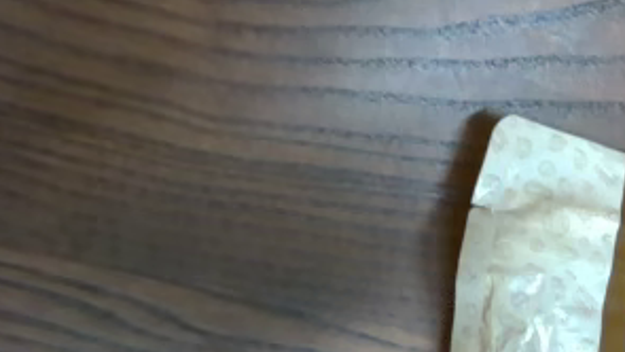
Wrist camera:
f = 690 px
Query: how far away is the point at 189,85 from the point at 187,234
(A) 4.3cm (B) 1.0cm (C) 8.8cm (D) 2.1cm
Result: (A)
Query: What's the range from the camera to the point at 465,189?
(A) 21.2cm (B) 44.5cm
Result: (A)
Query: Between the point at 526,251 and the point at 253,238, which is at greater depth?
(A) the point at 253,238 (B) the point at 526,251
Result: (A)
